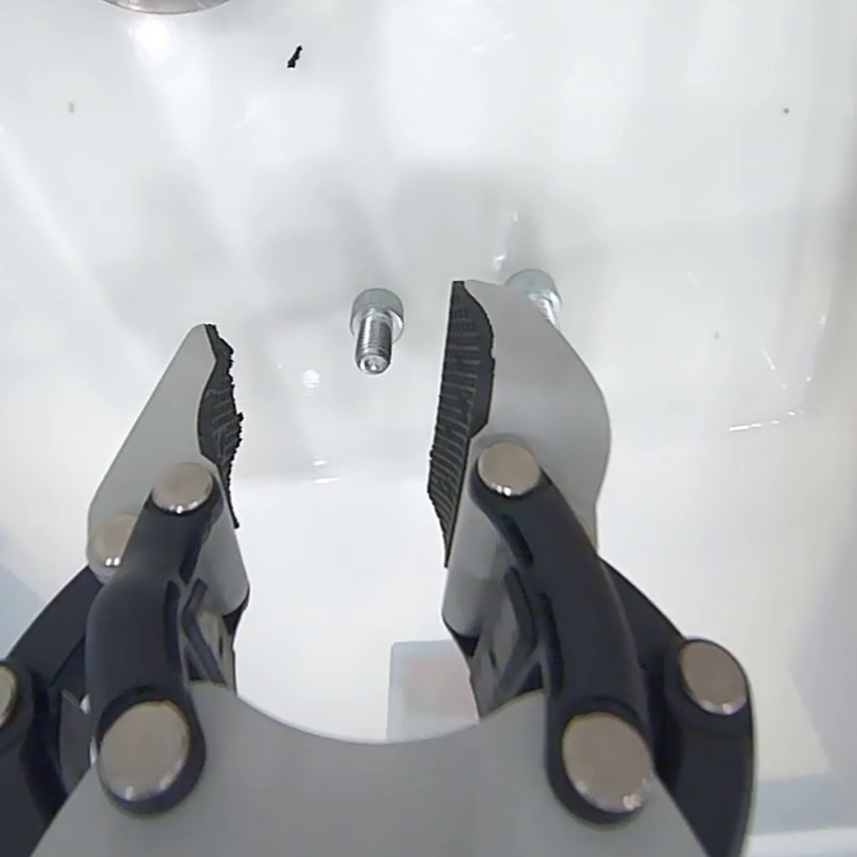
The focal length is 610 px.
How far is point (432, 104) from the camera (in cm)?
11.7
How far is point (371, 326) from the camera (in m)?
0.141
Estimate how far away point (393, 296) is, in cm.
14.5
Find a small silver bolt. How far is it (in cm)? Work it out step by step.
Pixel: (373, 328)
Edge pixels: (376, 289), (376, 374)
Apparent size = 374 − 289 = 85 px
True size ≈ 2.0 cm
Depth = focal length × true size / apparent size = 610 × 2.0 / 85 = 14.4 cm
